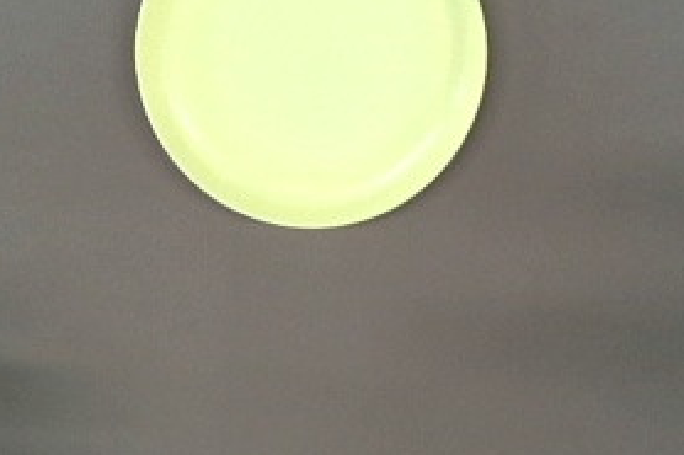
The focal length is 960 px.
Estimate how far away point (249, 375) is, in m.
0.566
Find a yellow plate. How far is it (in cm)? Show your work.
Pixel: (311, 55)
Edges: (136, 52), (485, 52)
Apparent size = 485 − 136 = 349 px
True size ≈ 18.7 cm
Depth = focal length × true size ÷ apparent size = 960 × 18.7 ÷ 349 = 51.4 cm
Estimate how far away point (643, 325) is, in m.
0.546
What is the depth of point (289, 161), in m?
0.531
